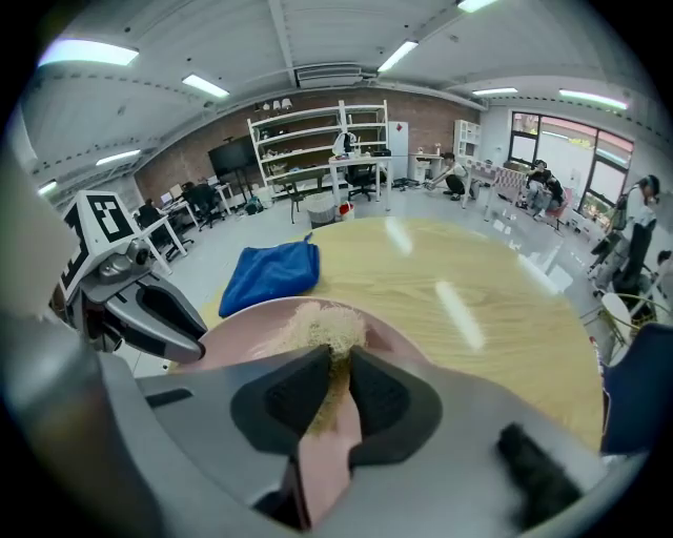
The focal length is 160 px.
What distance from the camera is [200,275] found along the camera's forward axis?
1.771 metres

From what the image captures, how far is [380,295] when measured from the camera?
0.621 feet

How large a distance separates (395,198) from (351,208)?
1319 mm

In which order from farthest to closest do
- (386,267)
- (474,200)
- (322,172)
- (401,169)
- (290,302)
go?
(401,169) → (474,200) → (322,172) → (386,267) → (290,302)

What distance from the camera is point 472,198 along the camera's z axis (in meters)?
2.514

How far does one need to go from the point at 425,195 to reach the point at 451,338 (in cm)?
346.4

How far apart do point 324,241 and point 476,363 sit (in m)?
0.290

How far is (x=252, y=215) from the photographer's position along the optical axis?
10.154 ft

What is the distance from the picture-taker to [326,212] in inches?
71.57

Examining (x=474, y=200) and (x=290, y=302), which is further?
(x=474, y=200)

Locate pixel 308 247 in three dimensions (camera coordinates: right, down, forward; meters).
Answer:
(-0.055, -0.040, 0.276)

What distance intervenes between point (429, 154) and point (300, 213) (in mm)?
3825

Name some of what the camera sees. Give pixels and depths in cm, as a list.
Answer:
- tan sponge (321, 328): 12.7 cm

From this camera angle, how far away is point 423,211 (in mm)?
2212

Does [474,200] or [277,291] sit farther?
[474,200]

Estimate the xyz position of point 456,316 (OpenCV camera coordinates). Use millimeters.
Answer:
(131, 52, 150)

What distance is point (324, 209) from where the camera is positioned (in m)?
1.791

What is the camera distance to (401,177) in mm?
3613
